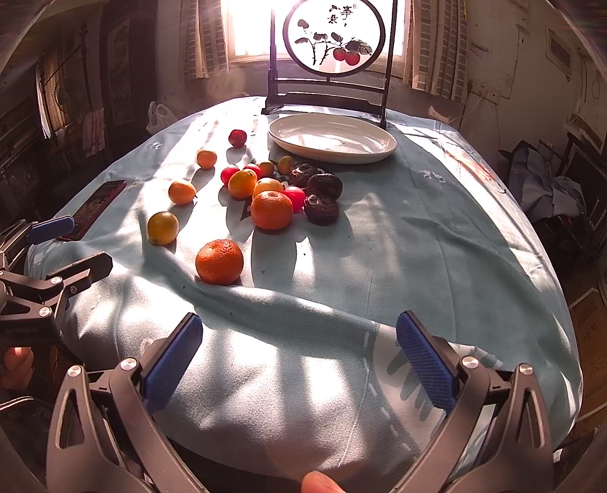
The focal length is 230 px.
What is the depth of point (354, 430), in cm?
11.0
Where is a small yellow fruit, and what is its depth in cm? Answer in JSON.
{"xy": [266, 184], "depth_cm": 27.2}
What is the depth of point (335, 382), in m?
0.134
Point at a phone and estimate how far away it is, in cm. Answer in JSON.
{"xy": [102, 197], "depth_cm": 30.9}
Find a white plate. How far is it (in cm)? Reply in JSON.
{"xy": [325, 137], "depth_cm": 45.4}
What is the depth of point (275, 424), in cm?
11.4
